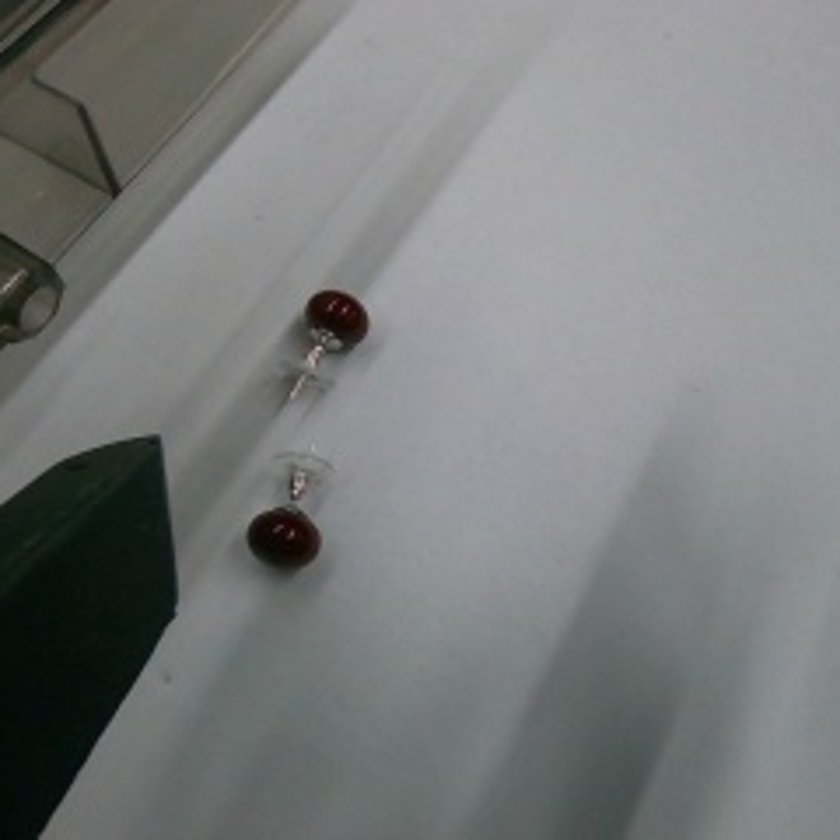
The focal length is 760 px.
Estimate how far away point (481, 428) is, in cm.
13.7
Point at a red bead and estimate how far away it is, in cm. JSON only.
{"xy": [281, 533], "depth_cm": 11.7}
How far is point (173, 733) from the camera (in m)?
0.12
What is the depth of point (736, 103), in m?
0.17
